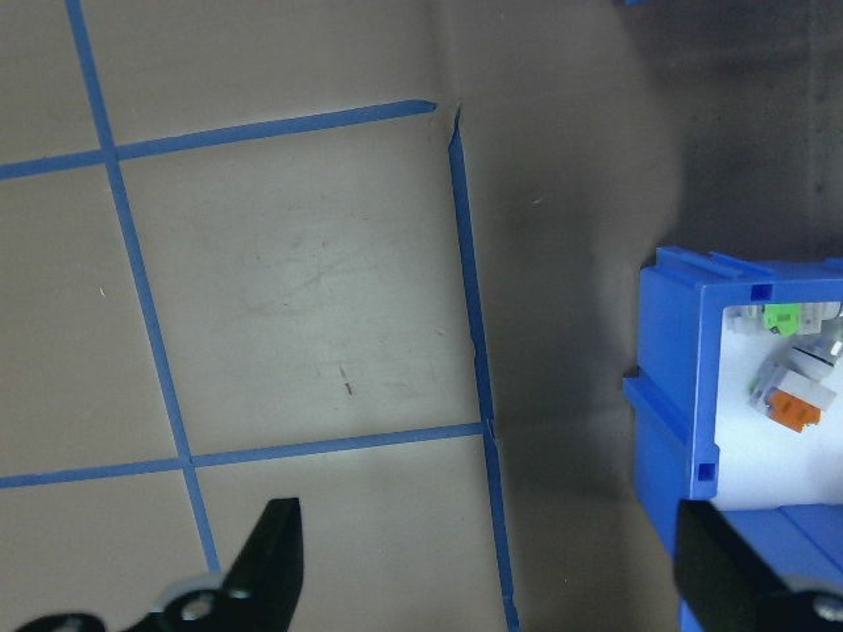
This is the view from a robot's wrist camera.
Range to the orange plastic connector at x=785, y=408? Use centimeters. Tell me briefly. I'd estimate 39.3 centimeters.
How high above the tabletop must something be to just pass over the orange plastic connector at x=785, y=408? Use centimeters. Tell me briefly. It reaches 5.8 centimeters.
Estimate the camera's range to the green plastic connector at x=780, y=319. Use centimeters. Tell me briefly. Looks like 38.1 centimeters.
